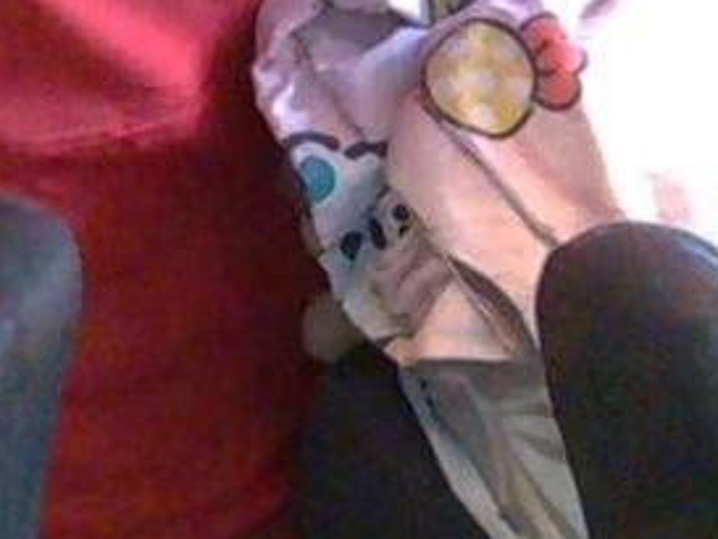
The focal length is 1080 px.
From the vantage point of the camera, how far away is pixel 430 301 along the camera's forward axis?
58.8 cm

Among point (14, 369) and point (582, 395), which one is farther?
point (582, 395)

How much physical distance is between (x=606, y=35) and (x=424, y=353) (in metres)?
0.192

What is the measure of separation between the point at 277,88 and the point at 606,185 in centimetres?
19.9

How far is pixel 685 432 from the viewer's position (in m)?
0.078

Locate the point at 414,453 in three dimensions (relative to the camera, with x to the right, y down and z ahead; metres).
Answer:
(0.034, 0.122, 0.718)

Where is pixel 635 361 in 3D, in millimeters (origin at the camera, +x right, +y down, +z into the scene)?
(22, 7, 88)

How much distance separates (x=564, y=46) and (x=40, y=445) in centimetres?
50.9

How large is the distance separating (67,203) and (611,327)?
0.523 metres

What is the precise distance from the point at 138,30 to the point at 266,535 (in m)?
0.530

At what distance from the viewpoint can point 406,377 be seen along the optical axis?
71.8 cm

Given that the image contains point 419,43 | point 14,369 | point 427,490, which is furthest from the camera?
point 427,490

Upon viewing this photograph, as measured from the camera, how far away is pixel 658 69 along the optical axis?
55.6cm

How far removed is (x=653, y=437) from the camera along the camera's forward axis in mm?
84

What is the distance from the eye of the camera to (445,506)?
0.712 m

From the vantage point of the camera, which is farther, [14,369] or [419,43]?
[419,43]

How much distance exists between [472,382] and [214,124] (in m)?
0.218

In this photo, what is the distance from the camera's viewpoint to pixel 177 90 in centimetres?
57.8

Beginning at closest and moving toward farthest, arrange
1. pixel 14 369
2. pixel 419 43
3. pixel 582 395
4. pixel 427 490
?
pixel 14 369
pixel 582 395
pixel 419 43
pixel 427 490

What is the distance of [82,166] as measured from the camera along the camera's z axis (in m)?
0.564

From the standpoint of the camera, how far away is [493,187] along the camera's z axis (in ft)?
1.827

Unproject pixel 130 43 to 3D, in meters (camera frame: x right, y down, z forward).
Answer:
(-0.115, -0.113, 0.512)
